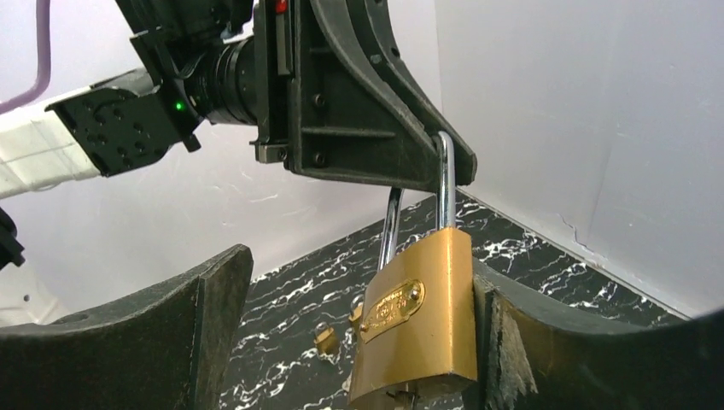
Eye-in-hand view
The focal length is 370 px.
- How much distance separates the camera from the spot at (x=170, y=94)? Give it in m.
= 0.238
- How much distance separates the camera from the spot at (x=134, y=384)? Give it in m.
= 0.073
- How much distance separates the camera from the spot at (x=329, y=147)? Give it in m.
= 0.195
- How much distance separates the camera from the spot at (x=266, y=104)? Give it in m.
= 0.189
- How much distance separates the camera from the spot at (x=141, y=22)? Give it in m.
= 0.224
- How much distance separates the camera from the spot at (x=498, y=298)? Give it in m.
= 0.090
